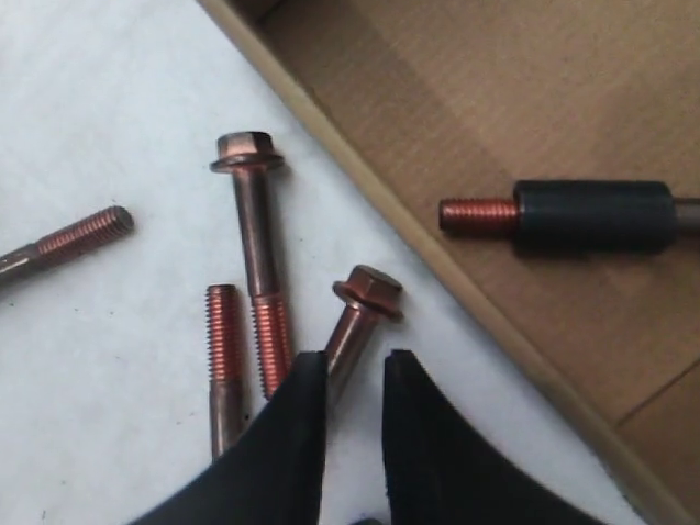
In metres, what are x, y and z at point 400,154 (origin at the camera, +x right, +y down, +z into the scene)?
(0.014, -0.030, 0.150)

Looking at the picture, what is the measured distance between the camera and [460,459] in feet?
0.249

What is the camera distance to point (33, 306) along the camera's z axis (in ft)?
0.560

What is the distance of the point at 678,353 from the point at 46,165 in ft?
0.620

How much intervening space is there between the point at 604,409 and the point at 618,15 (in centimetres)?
10.4

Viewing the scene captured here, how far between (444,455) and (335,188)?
0.095m

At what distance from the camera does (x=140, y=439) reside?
16.6 cm

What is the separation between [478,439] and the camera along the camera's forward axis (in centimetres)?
8.2

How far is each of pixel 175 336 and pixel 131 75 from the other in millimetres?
81

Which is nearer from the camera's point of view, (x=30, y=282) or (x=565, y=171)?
(x=565, y=171)

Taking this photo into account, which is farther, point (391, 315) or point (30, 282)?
point (30, 282)

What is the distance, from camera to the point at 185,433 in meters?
0.164

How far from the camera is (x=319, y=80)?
0.501 feet

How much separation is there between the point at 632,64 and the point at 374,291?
0.300ft

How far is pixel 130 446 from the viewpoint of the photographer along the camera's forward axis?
166 mm

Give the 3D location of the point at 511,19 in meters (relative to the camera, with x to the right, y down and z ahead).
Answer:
(0.044, -0.066, 0.145)

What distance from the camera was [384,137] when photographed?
15.0 cm

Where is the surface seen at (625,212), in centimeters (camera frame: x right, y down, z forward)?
(6.5, -1.2, 12.7)

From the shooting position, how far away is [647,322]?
0.140 meters

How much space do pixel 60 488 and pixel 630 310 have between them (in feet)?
0.566
